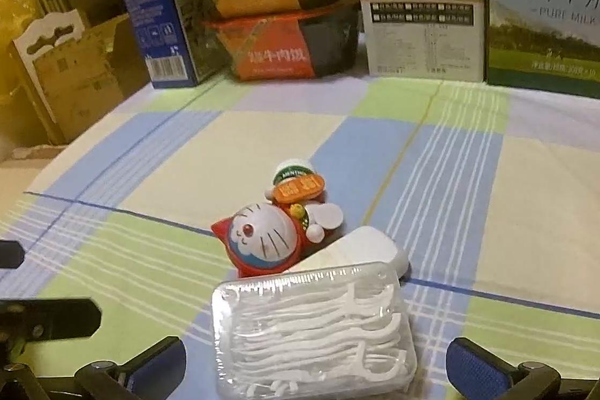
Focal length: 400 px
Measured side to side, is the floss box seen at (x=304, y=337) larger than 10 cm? no
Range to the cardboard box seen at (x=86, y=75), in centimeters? It's about 94.8 cm away.
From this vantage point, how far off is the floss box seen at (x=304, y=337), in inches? It's 6.4 in away.
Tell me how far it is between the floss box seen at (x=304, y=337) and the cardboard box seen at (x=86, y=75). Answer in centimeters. My estimate is 115.0 cm.
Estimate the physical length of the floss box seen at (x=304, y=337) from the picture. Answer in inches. I'd put the floss box seen at (x=304, y=337) at 3.2 in.
